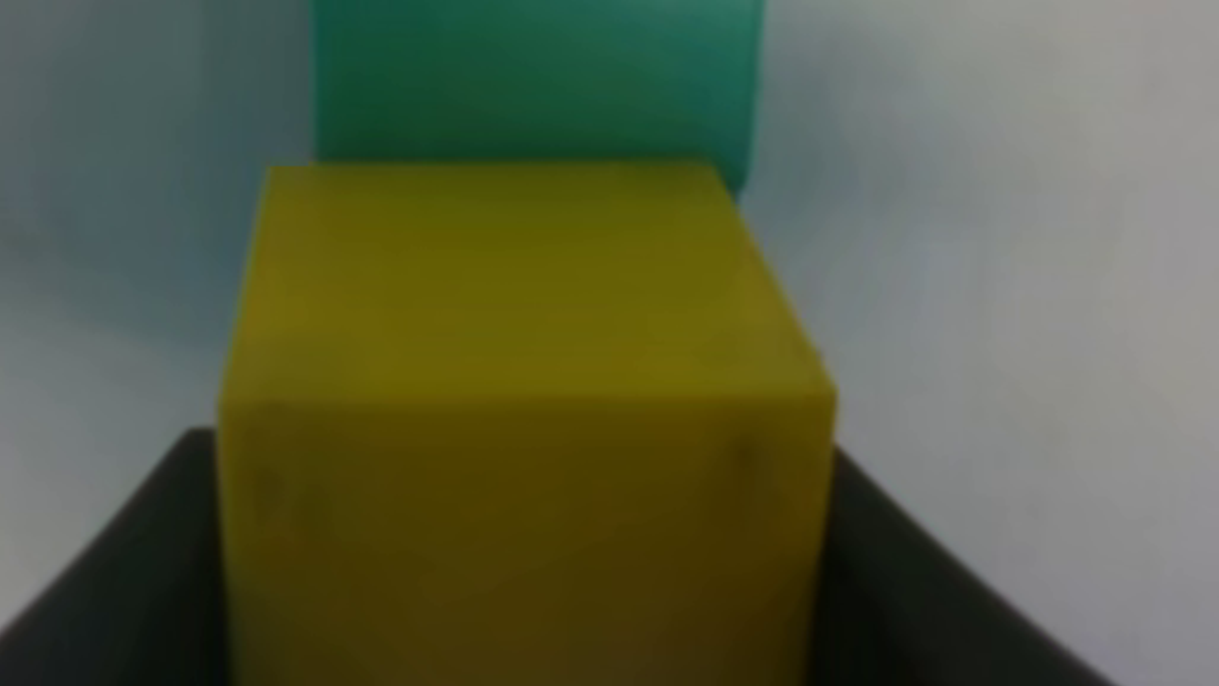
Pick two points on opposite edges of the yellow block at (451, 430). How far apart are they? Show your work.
Physical size ≈ 4.3 cm
Edge pixels: (219, 430), (831, 430)
Size in pixels = 831 − 219 = 612 px
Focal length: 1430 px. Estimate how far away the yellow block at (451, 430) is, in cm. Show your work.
Depth = focal length × physical size / size in pixels = 1430 × 4.3 / 612 = 10.0 cm
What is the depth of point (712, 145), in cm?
14.3
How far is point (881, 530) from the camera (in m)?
0.102
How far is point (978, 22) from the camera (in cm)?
17.6
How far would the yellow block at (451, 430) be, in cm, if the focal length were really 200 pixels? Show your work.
Depth = focal length × physical size / size in pixels = 200 × 4.3 / 612 = 1.4 cm
